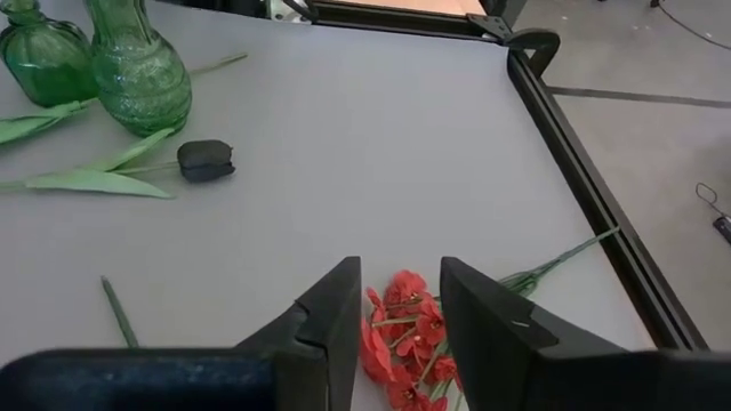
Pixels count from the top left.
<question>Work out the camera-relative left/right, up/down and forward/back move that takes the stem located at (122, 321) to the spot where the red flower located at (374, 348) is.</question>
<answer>right 17.4 cm; down 1.3 cm; back 1.4 cm</answer>
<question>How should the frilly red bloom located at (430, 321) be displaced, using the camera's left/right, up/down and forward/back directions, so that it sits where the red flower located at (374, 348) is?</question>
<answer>left 4.0 cm; down 1.1 cm; back 2.4 cm</answer>
